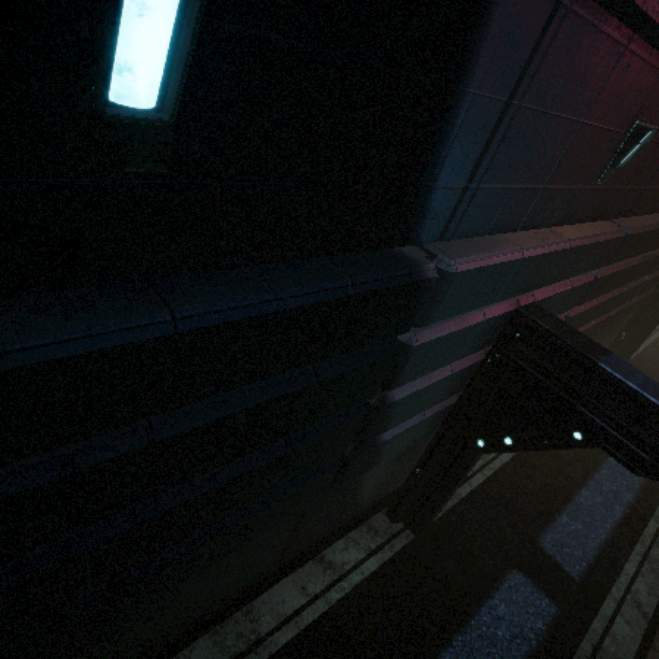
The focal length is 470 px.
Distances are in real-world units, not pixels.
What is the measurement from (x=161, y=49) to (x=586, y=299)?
986 cm

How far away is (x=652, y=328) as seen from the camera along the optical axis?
16.5 m

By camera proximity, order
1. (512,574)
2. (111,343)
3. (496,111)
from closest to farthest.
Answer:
(111,343)
(496,111)
(512,574)

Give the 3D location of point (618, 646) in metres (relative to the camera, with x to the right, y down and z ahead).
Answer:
(4.96, 5.41, 9.05)

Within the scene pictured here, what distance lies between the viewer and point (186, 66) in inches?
70.2

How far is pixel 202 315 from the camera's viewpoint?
2746 mm

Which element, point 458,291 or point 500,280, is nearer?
point 458,291

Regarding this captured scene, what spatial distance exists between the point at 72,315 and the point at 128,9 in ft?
4.77

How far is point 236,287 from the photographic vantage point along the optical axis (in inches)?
119

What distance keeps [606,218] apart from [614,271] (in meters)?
2.45

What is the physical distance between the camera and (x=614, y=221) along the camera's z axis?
880cm

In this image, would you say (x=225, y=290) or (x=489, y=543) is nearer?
(x=225, y=290)

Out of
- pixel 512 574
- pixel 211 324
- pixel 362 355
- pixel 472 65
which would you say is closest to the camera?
pixel 211 324

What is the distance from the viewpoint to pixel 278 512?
5.61 metres

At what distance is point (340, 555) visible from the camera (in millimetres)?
8506

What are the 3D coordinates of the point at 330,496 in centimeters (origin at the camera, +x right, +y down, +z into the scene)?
(-1, 244, 731)

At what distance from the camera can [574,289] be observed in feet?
27.7

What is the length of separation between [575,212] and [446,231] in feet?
10.6

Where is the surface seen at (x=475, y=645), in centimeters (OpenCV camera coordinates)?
(229, 494, 816)

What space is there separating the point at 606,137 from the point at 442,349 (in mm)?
3223

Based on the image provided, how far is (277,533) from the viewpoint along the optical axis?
22.1 feet

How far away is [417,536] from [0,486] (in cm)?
808
